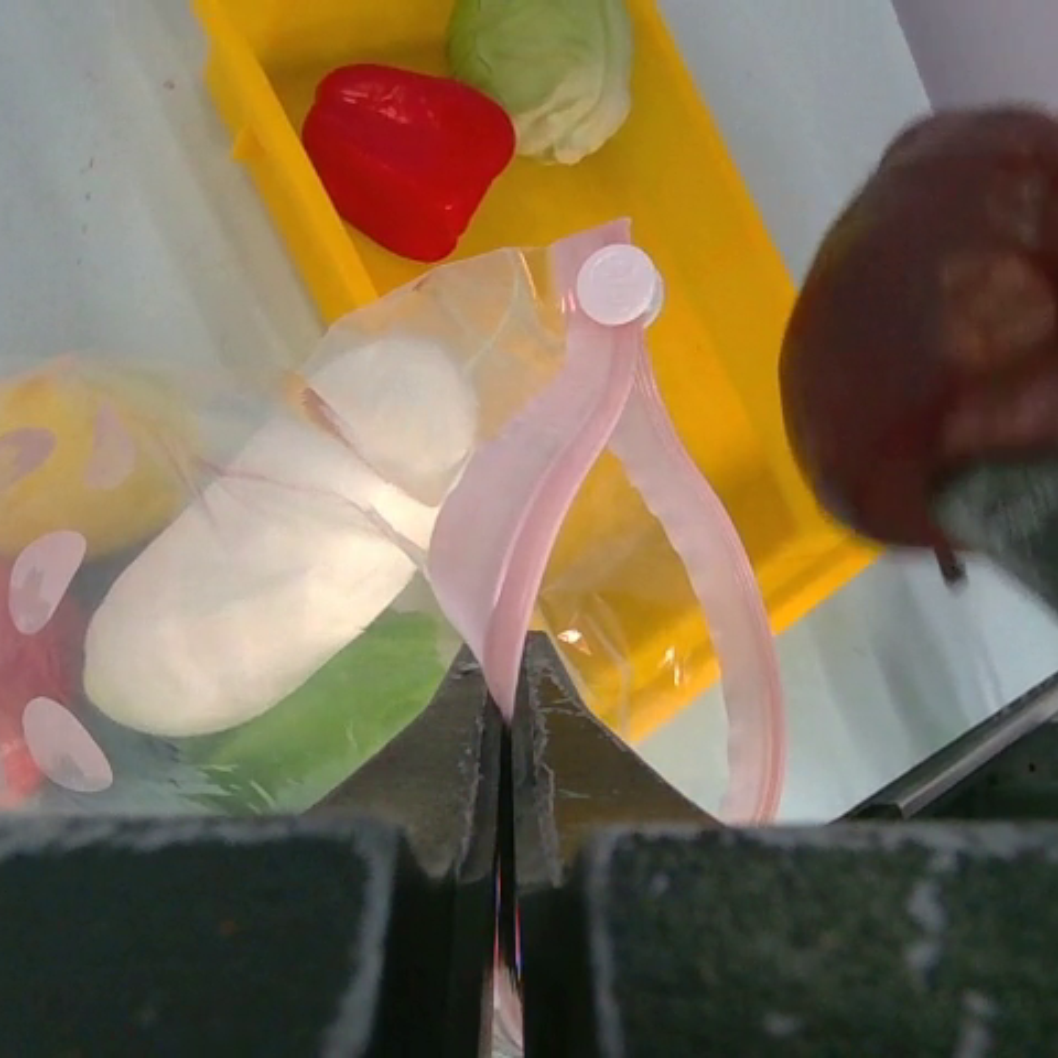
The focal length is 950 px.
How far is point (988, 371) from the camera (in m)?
0.157
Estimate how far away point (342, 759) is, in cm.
26.0
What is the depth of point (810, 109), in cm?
65.7
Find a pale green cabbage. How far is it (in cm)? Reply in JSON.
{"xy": [538, 49], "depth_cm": 44.0}
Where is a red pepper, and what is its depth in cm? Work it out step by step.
Location: (408, 137)
Edges: (316, 96), (480, 200)
Apparent span = sqrt((480 - 316)^2 + (200 - 96)^2) = 194 px
Physical span ≈ 8.4 cm
Depth = focal length * physical span / apparent span = 950 * 8.4 / 194 = 41.1 cm
